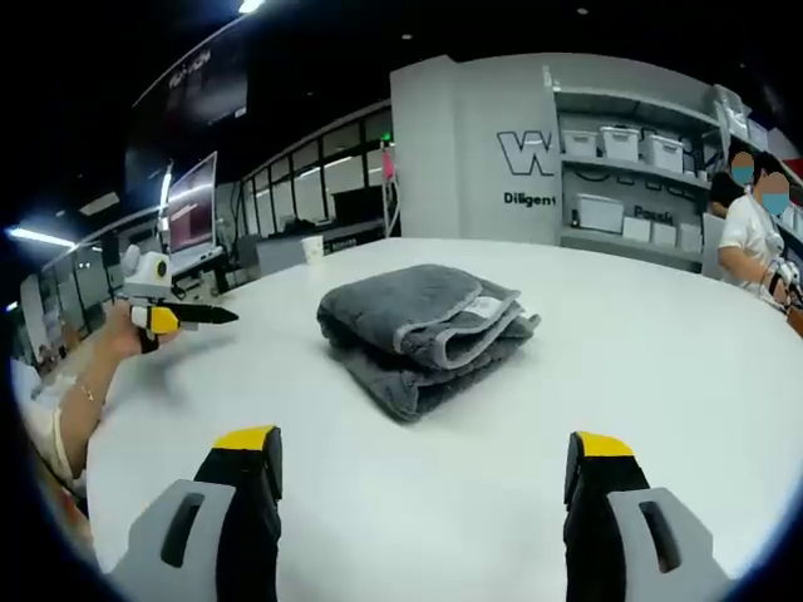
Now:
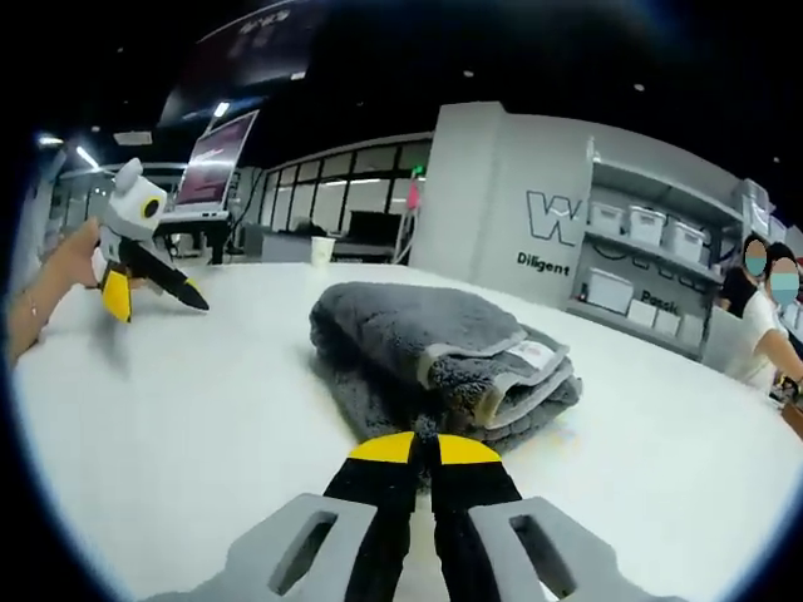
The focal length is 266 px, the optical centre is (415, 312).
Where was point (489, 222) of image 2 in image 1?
[468, 171]
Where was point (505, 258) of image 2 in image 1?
[491, 203]
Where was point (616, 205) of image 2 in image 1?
[587, 129]
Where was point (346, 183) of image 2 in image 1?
[320, 169]
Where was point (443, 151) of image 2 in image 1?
[404, 115]
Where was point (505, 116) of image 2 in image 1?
[454, 66]
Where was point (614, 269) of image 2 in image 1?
[600, 190]
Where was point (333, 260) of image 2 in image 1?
[327, 250]
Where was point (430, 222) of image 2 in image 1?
[411, 186]
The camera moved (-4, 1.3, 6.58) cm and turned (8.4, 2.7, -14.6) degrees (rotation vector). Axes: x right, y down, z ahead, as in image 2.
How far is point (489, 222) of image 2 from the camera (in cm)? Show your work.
Match in image 1: (468, 171)
Lens distortion: too large to triangulate
Estimated depth ≈ 248.9 cm
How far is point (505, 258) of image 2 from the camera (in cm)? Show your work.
Match in image 1: (491, 203)
Lens distortion: too large to triangulate
Estimated depth ≈ 246.6 cm
